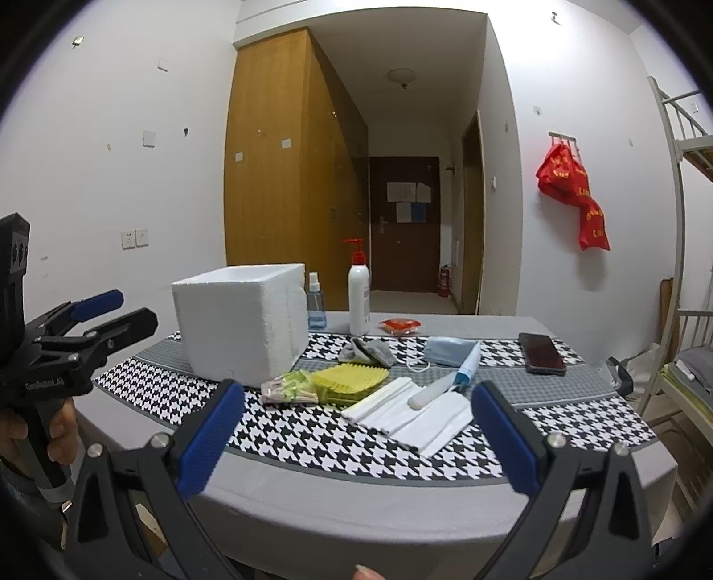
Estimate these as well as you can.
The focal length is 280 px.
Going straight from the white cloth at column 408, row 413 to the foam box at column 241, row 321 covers 250 mm.
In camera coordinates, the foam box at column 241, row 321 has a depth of 349 mm.
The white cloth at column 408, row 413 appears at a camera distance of 316 mm.
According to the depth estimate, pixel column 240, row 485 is 202 mm from the camera.
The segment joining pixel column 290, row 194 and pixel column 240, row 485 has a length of 1595 mm.
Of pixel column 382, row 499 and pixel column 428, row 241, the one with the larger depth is pixel column 428, row 241.
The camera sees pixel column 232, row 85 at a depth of 1369 mm.
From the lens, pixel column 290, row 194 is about 1528 mm away.
